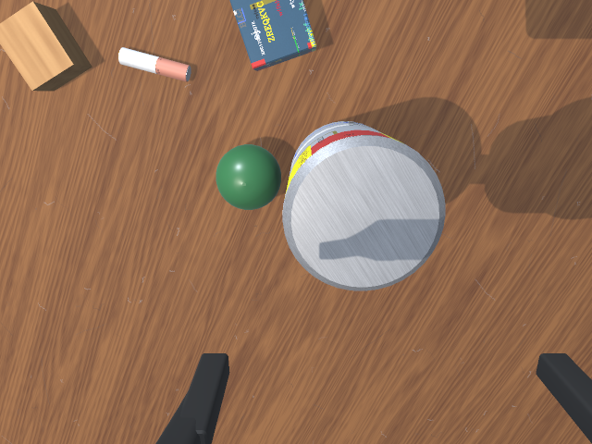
The battery seen at (154, 64) — depth?
a) 257 millimeters
b) 433 millimeters

a)

At what distance from the camera does the can seen at (361, 207) appear?
a) 323 millimeters
b) 180 millimeters

b)

Compute the depth of the ball seen at (248, 177) in camera coordinates.
a) 245 millimeters
b) 529 millimeters

a)

From where the camera is, is the block seen at (42, 47) the more distant one compared to point (323, 384)?
a) Yes
b) No

b)

For this image, determine the depth of point (461, 46).
a) 131 millimeters
b) 517 millimeters
c) 260 millimeters

c)

Is distance camera to point (15, 281) smaller than 430 millimeters?
a) No
b) Yes

b)

